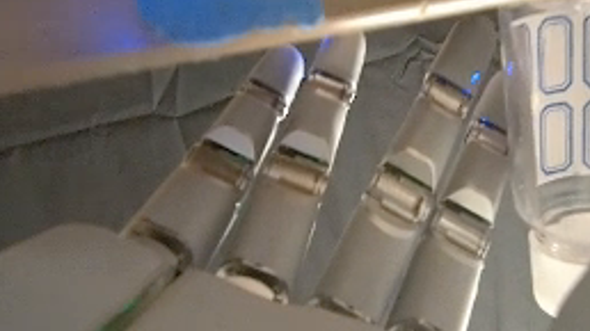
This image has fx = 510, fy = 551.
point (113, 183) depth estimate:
82.9 centimetres.
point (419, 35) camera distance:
81.9 centimetres.
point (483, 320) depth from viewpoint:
95.2 centimetres.
